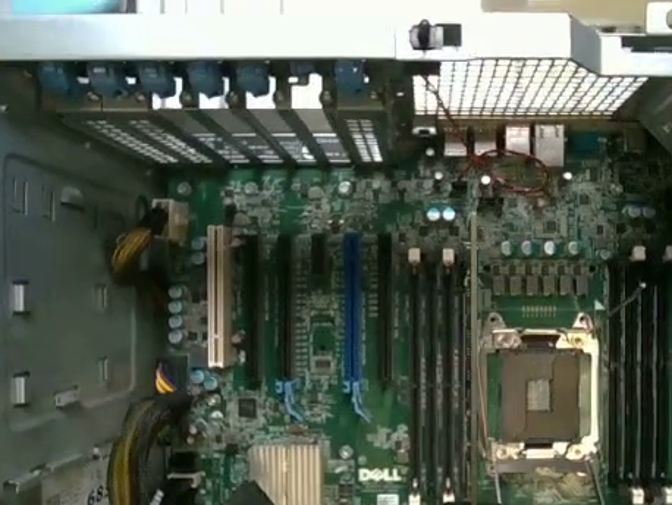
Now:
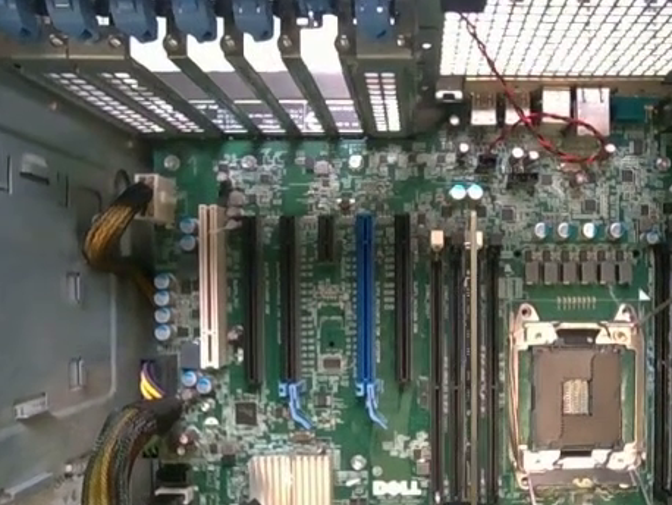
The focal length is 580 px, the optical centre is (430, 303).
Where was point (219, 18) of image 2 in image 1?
[225, 78]
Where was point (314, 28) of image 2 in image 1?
[303, 85]
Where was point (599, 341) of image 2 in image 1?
[559, 345]
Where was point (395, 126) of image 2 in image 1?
[377, 158]
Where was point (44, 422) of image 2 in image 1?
[76, 410]
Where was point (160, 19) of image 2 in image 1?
[177, 79]
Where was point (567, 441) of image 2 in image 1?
[530, 434]
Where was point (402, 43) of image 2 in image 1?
[375, 97]
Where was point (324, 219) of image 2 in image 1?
[317, 237]
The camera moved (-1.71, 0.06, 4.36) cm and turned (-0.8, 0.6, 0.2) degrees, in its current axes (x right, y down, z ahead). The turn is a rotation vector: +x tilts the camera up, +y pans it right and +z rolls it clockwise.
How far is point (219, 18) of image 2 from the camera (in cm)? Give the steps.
Match in image 1: (225, 78)
Lens distortion: small
Without the rotation = (225, 78) rotated by (0.8, -0.6, -0.2) degrees = (216, 68)
Disparity in y = 68 - 18 = 50 px
Pixels from centre = 68 - 303 = -235 px
Depth = (focal length * move down - pixels from centre * move ahead) / disparity = (580 * 0.06 - (-235) * 4.36) / 50 = (34.8 - (-1024.6)) / 50 = 1059.4 / 50 = 21.2 cm
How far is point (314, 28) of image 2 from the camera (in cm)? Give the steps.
Match in image 1: (303, 85)
Lens distortion: small
Without the rotation = (303, 85) rotated by (0.8, -0.6, -0.2) degrees = (295, 76)
Disparity in y = 76 - 28 = 48 px
Pixels from centre = 76 - 303 = -227 px
Depth = (focal length * move down - pixels from centre * move ahead) / disparity = (580 * 0.06 - (-227) * 4.36) / 48 = (34.8 - (-989.72)) / 48 = 1024.52 / 48 = 21.3 cm
